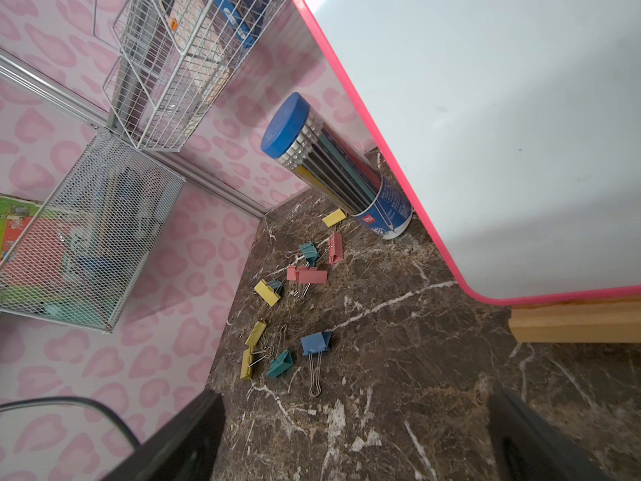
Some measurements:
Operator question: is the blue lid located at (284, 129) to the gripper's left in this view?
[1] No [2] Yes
2
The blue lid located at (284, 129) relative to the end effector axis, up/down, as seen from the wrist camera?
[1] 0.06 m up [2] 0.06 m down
1
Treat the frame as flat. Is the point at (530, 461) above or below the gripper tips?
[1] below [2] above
1
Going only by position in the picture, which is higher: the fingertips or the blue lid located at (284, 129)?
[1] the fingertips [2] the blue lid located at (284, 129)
2
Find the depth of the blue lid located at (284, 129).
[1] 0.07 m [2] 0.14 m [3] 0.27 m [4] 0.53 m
3
